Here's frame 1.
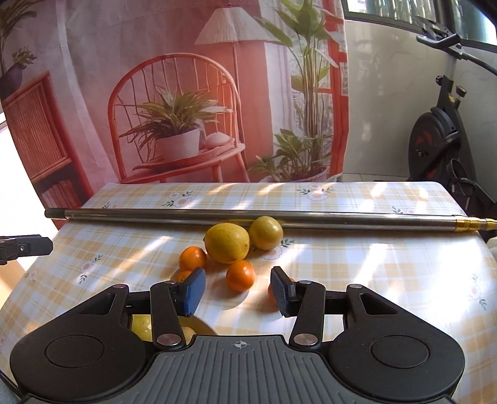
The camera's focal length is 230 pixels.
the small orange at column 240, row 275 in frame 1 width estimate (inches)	1.4
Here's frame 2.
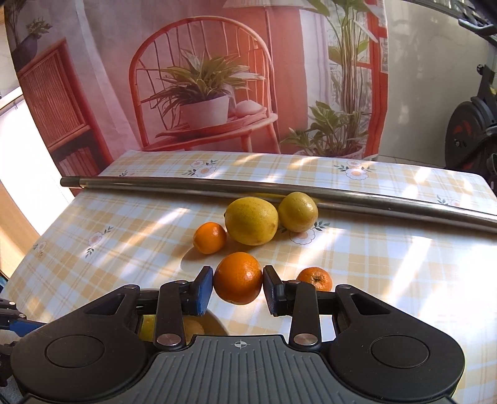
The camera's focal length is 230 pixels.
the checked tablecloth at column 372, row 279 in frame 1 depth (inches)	10.2
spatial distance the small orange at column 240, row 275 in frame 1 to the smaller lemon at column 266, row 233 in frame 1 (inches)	2.8
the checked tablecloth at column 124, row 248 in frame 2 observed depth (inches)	12.3
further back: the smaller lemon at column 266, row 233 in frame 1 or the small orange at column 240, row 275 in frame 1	smaller lemon
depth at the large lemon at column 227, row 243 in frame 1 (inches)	11.7
